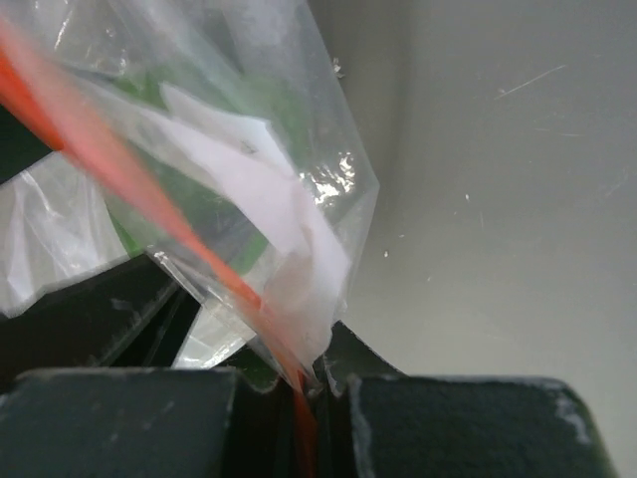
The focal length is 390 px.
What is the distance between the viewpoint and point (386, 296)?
20.5cm

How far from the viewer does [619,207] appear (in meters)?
0.152

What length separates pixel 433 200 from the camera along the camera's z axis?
17.4 centimetres

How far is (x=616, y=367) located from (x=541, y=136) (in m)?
0.119

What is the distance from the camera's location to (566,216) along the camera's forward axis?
159 mm

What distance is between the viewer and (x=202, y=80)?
0.614 ft

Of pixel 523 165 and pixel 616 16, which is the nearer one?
pixel 616 16

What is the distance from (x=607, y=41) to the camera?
0.428 ft

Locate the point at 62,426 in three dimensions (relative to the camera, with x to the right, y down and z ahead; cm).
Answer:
(-2.0, 1.5, 3.1)

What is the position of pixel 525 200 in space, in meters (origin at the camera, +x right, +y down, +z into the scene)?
(0.086, -0.017, 0.162)

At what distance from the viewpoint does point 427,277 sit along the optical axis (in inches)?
7.59

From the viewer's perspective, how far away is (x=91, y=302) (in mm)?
80

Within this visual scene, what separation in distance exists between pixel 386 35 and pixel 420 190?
6.5 centimetres

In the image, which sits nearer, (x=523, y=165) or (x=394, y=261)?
(x=523, y=165)

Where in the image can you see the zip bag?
[298,198]

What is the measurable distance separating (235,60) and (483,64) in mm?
107

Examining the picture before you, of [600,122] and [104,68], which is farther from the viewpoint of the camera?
[104,68]
